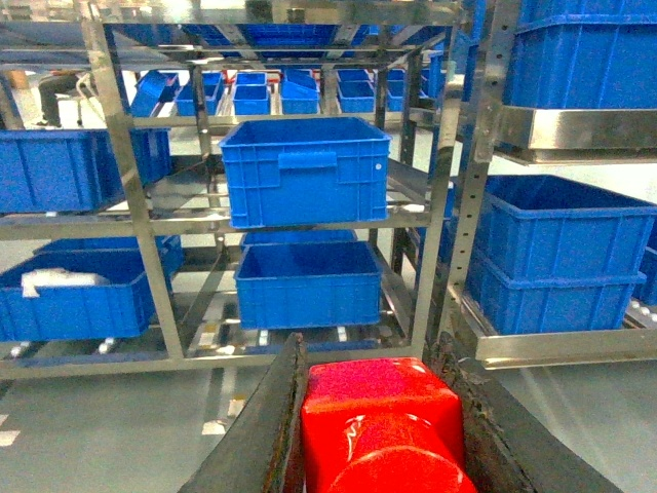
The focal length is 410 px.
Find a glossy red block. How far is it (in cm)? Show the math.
Pixel: (381, 421)
Edge pixels: (301, 425), (462, 425)
Span in pixels = 462 - 301 = 161 px
Actual span: about 3.1 cm
Distance = focal length * actual span / span in pixels = 410 * 3.1 / 161 = 7.9 cm
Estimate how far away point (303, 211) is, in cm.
80.4
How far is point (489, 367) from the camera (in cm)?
107.2
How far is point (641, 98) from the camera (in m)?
0.737
